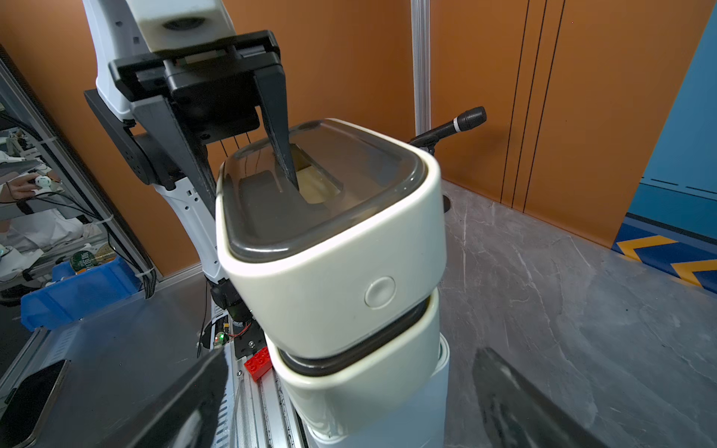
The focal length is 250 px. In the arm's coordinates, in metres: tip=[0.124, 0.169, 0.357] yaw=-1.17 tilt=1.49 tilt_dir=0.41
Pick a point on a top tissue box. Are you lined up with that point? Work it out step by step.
Top tissue box: at (329, 279)
Going straight down, the gripper lands: below the picture
Gap right in the picture ≈ -0.006 m
Gap up in the picture ≈ 0.021 m
Picture right, in the arm's axes = (cos(yaw), sin(yaw)) = (cos(-1.17), sin(-1.17)) = (0.390, -0.921)
Picture up, in the arm's axes = (-sin(yaw), cos(yaw)) = (0.921, 0.390)
Move = gap right × picture right + gap up × picture up = -0.006 × (0.390, -0.921) + 0.021 × (0.921, 0.390) = (0.017, 0.014) m
Goal = tip + move = (0.124, 0.169) + (0.017, 0.014) = (0.141, 0.183) m
Distance to move = √(0.017² + 0.014²) = 0.022 m
Lined up (within 0.02 m)? 0.022 ≥ 0.02, so no
